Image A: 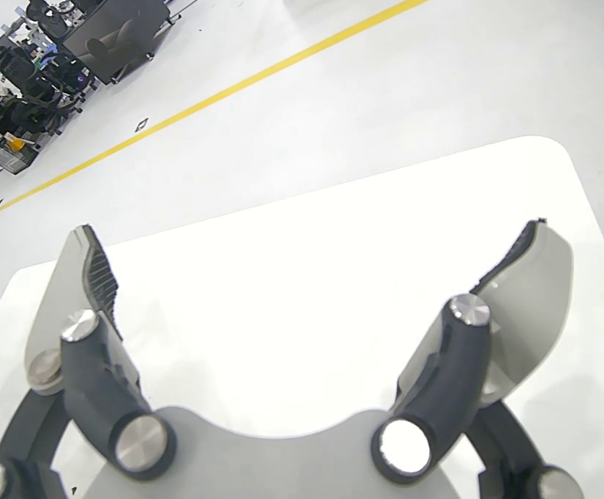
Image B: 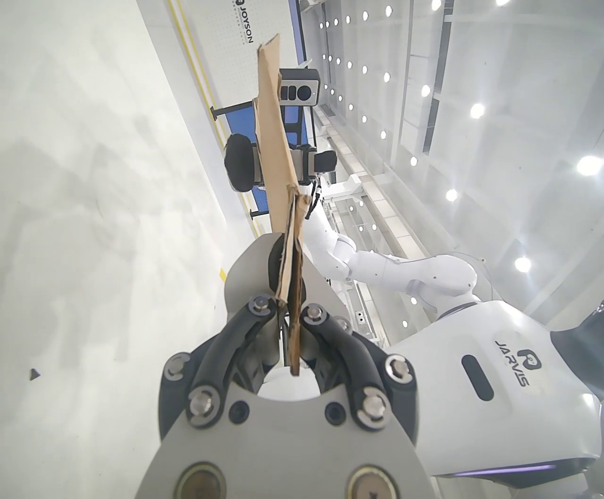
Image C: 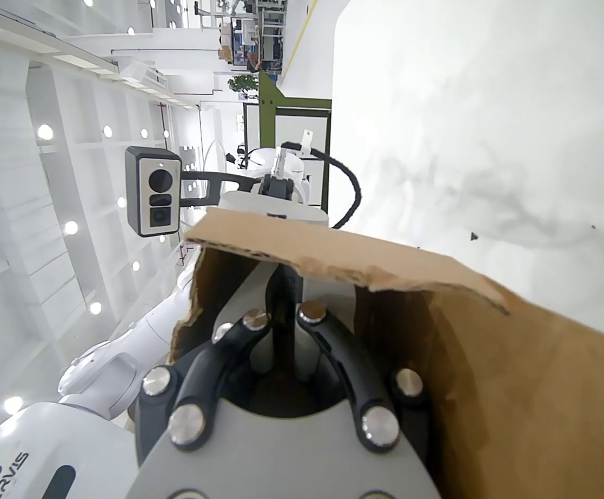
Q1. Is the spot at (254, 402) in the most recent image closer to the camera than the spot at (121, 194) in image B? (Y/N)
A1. Y

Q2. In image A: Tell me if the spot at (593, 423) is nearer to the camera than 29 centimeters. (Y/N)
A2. Y

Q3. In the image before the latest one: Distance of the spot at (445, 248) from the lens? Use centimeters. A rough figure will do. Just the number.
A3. 485

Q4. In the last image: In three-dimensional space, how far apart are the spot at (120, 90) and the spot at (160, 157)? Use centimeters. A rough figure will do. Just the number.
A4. 614

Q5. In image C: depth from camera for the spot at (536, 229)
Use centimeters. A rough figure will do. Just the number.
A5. 17

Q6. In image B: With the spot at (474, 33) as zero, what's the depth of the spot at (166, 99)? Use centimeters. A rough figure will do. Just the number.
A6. -276

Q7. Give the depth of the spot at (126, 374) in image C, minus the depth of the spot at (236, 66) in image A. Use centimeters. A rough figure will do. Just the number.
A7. -160

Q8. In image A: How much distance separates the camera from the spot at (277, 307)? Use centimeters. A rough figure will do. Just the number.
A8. 35

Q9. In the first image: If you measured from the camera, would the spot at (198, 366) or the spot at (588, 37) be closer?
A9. spot at (198, 366)

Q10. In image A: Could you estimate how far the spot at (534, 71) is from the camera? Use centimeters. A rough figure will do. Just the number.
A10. 100

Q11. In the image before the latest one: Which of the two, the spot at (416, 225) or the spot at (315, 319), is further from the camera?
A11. spot at (416, 225)

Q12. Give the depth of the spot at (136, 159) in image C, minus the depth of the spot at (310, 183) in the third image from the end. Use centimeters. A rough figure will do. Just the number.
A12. -113

